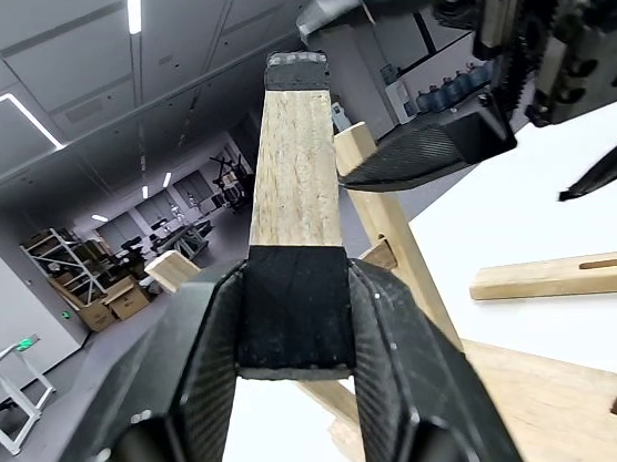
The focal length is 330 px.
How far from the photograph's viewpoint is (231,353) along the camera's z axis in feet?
0.241

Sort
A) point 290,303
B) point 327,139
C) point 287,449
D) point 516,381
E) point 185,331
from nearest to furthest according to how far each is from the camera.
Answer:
point 185,331 < point 290,303 < point 327,139 < point 516,381 < point 287,449

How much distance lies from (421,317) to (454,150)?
12.1cm

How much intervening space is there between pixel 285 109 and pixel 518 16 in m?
0.097

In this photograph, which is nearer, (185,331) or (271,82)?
(185,331)

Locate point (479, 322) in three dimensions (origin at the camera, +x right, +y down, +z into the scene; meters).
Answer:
(0.170, 0.092, 0.332)

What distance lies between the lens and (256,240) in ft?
0.323

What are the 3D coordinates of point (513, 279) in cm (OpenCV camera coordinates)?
(19.8, 4.8, 32.7)

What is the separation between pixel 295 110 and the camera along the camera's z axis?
0.131 metres

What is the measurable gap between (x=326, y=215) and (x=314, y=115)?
0.148ft

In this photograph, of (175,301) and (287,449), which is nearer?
(175,301)

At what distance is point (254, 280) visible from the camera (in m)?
0.089

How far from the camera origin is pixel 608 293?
28.1cm

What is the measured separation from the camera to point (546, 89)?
0.135 meters

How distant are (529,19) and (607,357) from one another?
23.8 cm

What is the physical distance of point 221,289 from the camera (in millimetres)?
72

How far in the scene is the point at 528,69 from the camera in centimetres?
15.0

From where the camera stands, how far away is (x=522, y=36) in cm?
13.9

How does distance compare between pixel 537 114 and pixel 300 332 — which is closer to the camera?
pixel 300 332

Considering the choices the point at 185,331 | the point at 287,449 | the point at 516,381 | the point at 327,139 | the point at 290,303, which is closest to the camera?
the point at 185,331

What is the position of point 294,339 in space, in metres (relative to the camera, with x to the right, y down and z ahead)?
(-0.003, 0.026, 0.080)

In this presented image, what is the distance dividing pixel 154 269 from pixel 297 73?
5.18 inches

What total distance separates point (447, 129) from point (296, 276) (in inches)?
4.65
